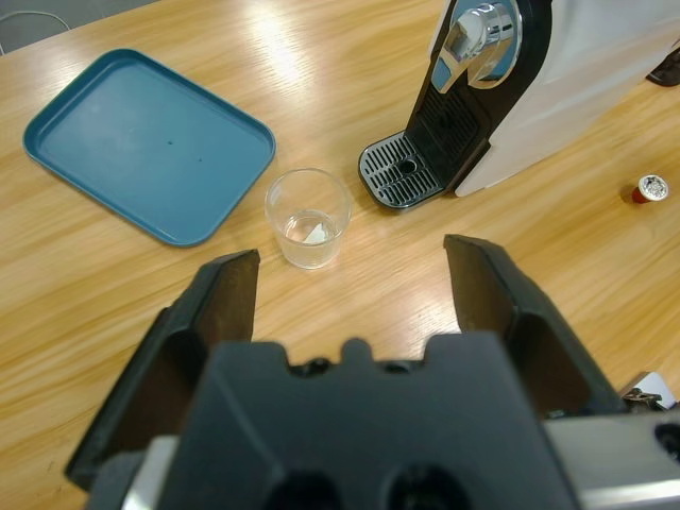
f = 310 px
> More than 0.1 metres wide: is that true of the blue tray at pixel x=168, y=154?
Yes
